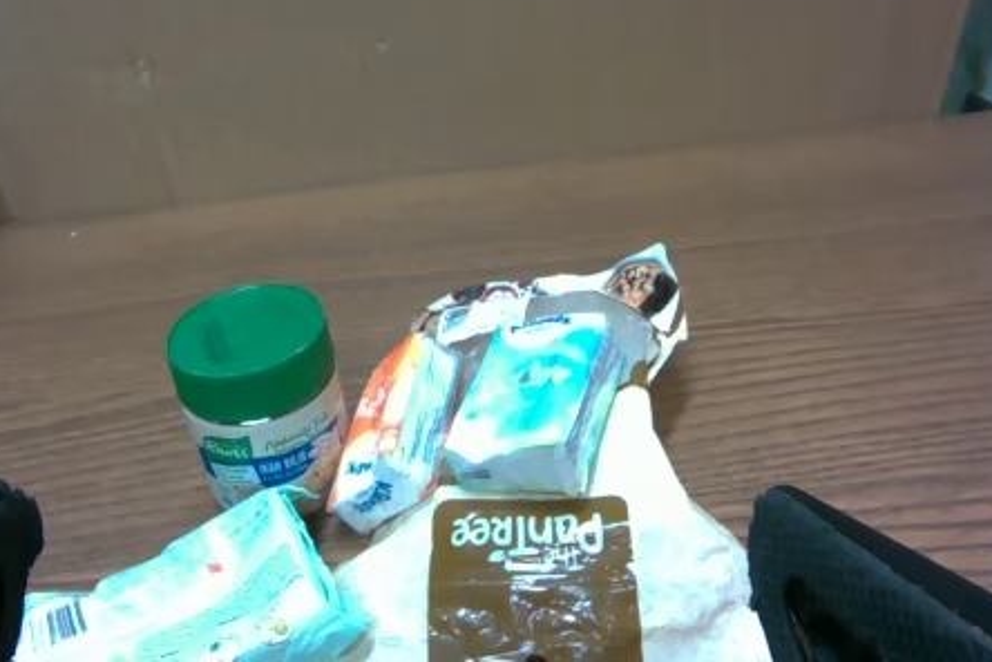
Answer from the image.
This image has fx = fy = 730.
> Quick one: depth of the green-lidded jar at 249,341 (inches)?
11.3
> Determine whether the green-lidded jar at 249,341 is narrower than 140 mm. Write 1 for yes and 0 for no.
1
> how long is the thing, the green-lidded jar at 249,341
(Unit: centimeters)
8.4
